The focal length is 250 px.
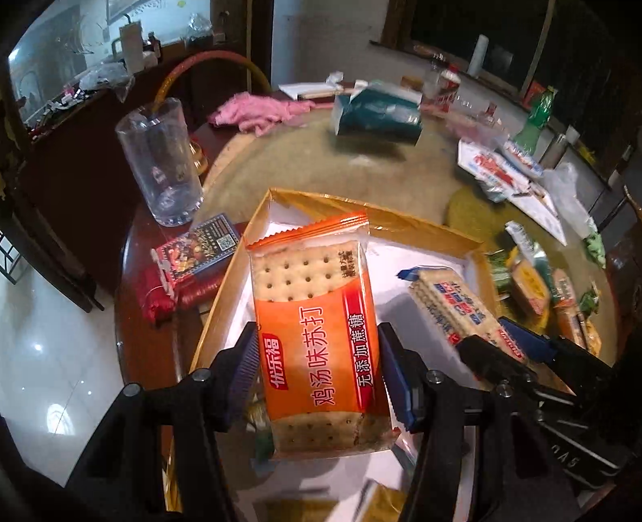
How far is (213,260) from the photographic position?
0.737ft

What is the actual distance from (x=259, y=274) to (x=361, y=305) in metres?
0.049

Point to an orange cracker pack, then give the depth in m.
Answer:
(316, 318), 0.106 m

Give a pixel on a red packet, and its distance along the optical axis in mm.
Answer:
[190, 266], 218 mm

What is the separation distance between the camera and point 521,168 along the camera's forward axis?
455 millimetres

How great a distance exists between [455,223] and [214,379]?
1.105 ft

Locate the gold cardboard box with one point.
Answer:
(354, 206)

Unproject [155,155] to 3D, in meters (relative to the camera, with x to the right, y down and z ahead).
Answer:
(-0.181, -0.117, 0.212)

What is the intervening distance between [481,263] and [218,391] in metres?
0.248

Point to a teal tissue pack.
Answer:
(376, 112)

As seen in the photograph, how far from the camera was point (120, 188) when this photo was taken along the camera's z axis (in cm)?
75.1

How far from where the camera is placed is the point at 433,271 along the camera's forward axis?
6.43 inches

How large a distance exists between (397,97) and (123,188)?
1041 millimetres

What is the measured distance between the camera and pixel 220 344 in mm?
166

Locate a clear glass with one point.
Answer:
(158, 160)

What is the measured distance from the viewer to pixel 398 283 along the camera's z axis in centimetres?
22.7

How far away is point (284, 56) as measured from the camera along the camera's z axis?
127.5 centimetres

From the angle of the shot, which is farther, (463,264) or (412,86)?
(412,86)

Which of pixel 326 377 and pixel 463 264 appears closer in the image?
pixel 326 377

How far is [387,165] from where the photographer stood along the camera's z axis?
39.3cm

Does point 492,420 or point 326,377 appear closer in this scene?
point 492,420

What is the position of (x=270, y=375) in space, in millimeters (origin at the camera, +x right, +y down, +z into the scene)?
(-22, 51, 101)
